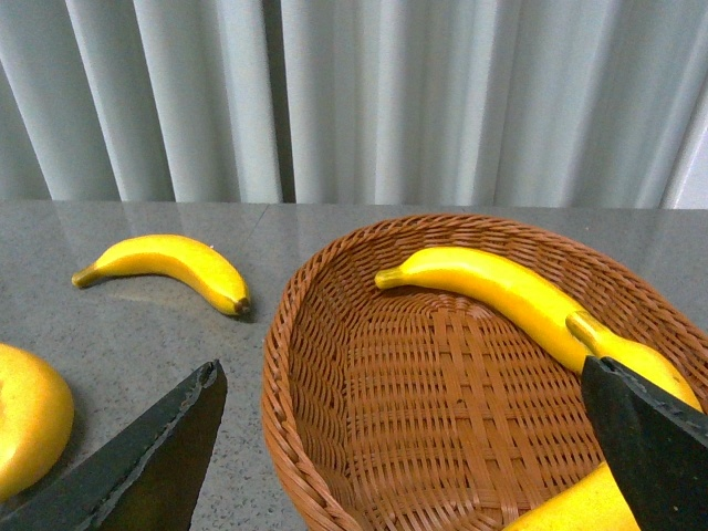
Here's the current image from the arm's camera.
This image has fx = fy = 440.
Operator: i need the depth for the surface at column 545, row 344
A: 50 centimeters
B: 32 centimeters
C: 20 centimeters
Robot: B
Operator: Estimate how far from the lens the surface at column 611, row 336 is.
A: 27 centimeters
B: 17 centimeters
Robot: A
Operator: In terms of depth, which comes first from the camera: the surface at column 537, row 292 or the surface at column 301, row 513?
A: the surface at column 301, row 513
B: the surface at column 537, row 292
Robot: A
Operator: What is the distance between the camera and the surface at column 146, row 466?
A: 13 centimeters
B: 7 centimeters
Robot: B
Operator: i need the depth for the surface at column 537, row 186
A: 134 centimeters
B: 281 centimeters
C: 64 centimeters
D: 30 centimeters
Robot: C
